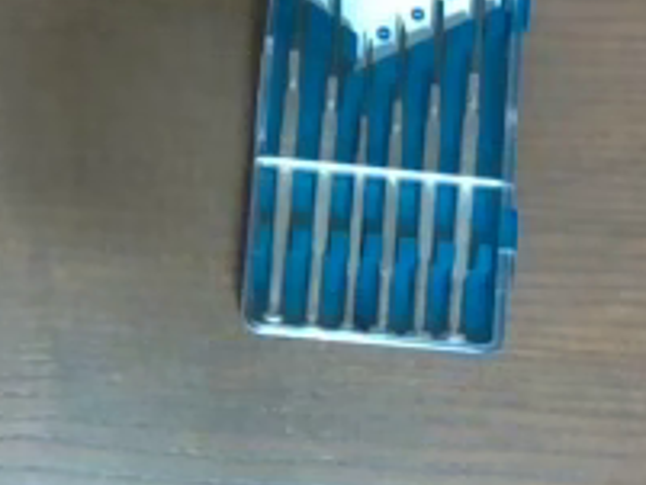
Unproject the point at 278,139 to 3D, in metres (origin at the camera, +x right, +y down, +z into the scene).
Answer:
(-0.013, -0.029, 0.288)

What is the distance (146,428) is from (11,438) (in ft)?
0.120

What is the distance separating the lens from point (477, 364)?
0.298m

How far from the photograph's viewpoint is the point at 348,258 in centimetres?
28.6

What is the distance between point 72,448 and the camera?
0.917 feet

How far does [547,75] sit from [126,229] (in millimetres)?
129

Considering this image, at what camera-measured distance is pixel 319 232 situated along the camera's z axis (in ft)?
0.937

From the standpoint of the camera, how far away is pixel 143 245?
287 mm

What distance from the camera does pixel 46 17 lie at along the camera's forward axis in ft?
0.944

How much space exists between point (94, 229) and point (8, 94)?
45 mm

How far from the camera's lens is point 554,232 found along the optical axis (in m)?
0.304

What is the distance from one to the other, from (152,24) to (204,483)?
0.129m

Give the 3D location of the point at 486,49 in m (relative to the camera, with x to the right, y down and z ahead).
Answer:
(0.045, -0.055, 0.298)

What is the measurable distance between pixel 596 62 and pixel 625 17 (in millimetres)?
16

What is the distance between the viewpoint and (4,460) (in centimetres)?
27.6

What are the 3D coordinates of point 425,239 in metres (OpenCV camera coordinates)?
(0.027, -0.001, 0.287)

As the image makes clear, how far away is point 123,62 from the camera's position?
29.0 centimetres

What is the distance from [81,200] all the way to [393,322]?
3.61 inches
